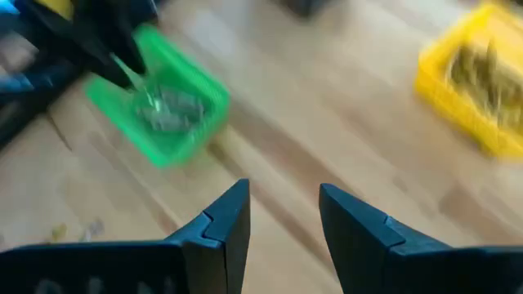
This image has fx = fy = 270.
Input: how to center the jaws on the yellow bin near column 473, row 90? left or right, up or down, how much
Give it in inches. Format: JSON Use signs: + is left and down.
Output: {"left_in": -9.1, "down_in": -0.4}
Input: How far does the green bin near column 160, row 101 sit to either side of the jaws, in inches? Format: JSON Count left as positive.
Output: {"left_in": 6.2}
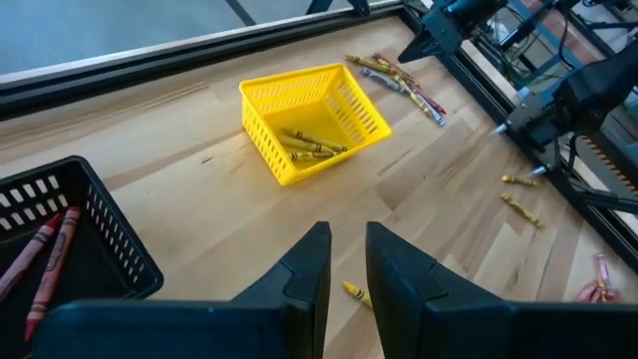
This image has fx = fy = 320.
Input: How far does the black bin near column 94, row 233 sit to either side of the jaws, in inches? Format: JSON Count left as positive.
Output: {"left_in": 7.4}
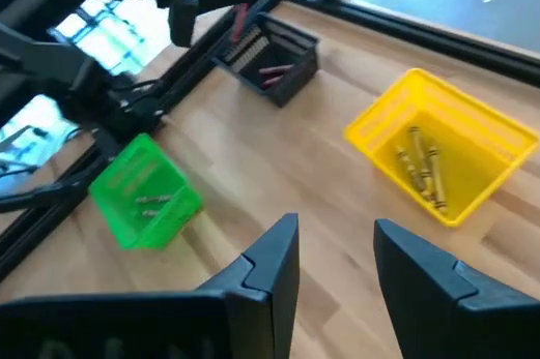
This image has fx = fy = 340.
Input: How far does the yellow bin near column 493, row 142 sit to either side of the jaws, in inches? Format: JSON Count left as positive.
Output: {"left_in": -6.7}
